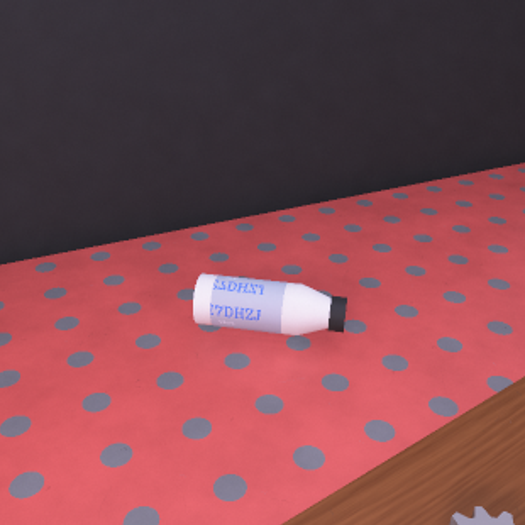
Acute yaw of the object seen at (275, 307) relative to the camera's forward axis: 80°
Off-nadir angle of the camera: 62°
